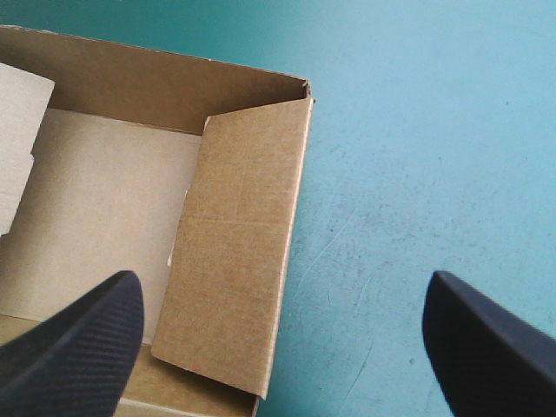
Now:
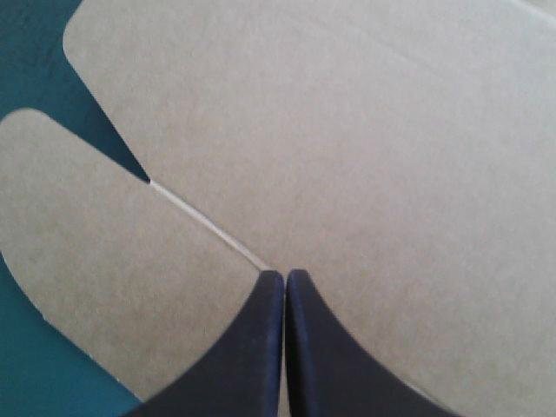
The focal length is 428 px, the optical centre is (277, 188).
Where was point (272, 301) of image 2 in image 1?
on the gripper
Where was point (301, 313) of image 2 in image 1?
on the gripper
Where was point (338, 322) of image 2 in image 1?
on the gripper
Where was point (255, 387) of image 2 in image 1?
on the gripper
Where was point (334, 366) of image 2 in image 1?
on the gripper
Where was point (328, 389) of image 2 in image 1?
on the gripper
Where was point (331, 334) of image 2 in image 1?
on the gripper
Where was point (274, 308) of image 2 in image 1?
on the gripper
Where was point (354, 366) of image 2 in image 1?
on the gripper
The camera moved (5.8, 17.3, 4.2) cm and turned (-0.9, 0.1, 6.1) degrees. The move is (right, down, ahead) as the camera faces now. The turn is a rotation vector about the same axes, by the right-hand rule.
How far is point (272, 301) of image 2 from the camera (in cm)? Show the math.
In image 1: it moves with the camera, so can't triangulate
Depth ~ 9.9 cm
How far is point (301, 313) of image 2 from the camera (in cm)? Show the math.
In image 1: it moves with the camera, so can't triangulate
Depth ~ 9.3 cm
